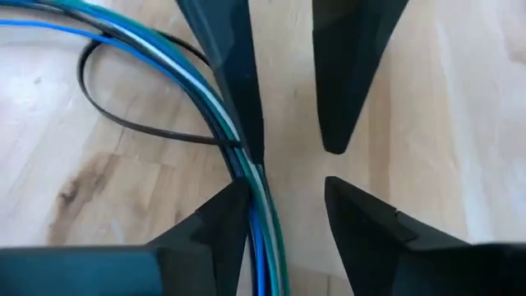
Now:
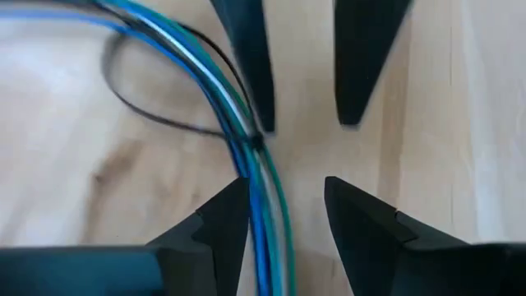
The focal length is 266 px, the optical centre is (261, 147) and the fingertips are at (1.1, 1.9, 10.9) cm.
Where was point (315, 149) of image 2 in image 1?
[303, 160]
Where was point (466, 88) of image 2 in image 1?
[446, 98]
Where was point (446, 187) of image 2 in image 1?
[436, 191]
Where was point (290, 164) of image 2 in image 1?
[278, 175]
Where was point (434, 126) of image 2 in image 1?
[420, 134]
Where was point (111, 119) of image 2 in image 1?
[86, 131]
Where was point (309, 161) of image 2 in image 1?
[297, 173]
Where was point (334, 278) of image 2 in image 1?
[328, 294]
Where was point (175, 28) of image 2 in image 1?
[155, 34]
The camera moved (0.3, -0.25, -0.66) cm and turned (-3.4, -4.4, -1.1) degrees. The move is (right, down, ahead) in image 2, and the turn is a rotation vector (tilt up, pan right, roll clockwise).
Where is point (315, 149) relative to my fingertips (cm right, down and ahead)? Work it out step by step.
Match in image 1: (303, 160)
Lens distortion: small
Corrected for the turn = (303, 160) rotated by (3.4, 4.4, 1.1) degrees = (324, 145)
Parallax in x = 324 - 315 = 9 px, too small to triangulate
Depth ~ 13.1 cm
Right of the camera = (x - centre x) * depth / focal length = (315 - 261) * 13.1 / 266 = 2.7 cm
Down from the camera = (y - centre y) * depth / focal length = (149 - 147) * 13.1 / 266 = 0.1 cm
From the fingertips = (right, down, depth) - fingertips = (2.7, 0.1, 13.1) - (1.1, 1.9, 10.9) = (1.6, -1.8, 2.2) cm
Between the fingers? no
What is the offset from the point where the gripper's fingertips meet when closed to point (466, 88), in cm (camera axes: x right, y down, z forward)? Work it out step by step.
Match in image 1: (446, 98)
Lens distortion: small
Corrected for the turn = (446, 98) rotated by (3.4, 4.4, 1.1) degrees = (482, 82)
Parallax in x = 482 - 466 = 16 px
Pixels from centre = 482 - 261 = 221 px
Depth = (focal length * move right - pixels from centre * move ahead) / parallax = (266 * 0.3 - 221 * (-0.66)) / 16 = (79.8 - (-145.86)) / 16 = 225.66 / 16 = 14.1 cm
Right of the camera ~ 11.0 cm
Down from the camera ~ -3.2 cm
From the fingertips = (right, down, depth) - fingertips = (11.0, -3.2, 14.1) - (1.1, 1.9, 10.9) = (9.9, -5.1, 3.2) cm
Between the fingers? no
